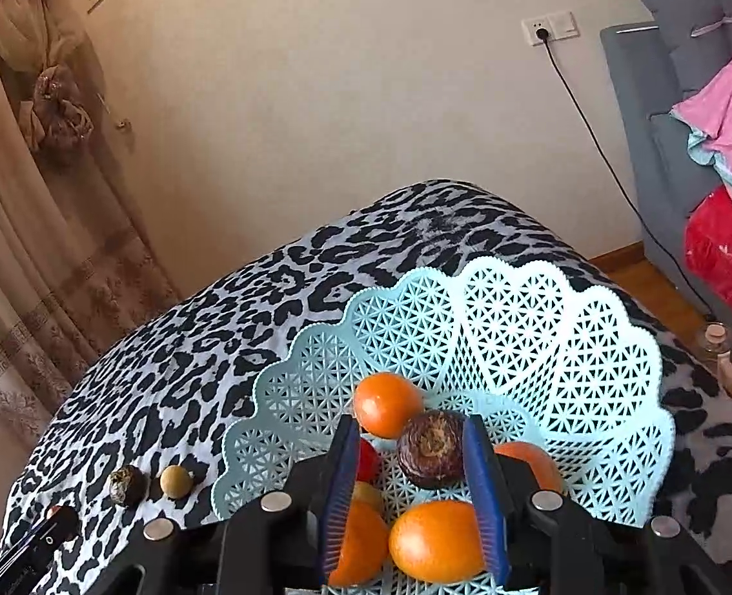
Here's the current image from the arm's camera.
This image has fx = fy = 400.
which farther the surface at (211, 178) vs the surface at (554, 34) ... surface at (211, 178)
the surface at (270, 368) distance from viewpoint (cm) ... 24
3D dist the surface at (270, 368) to the surface at (135, 228) (cm) ... 135
the surface at (117, 439) distance to camera (cm) ... 36
